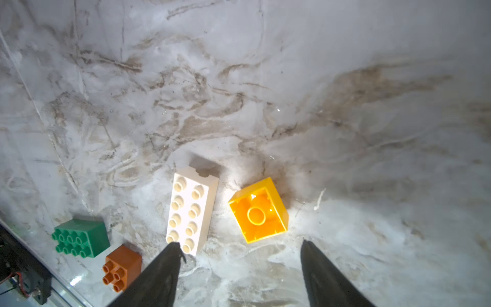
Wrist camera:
Input: Across and up/down, how far is the yellow square at pixel 257,210 from where the TCP is pointing in centimetres? Leave out the unit. Count right and down as positive.
Output: [1, 0]
Input: Distance from the jaw tips to the white brick at pixel 192,210 along the approach axis in centimetres? Leave out the unit.
Output: 4
Input: Is the yellow square at pixel 257,210 still farther away than 1cm along the line the tool tip is pointing?
Output: Yes
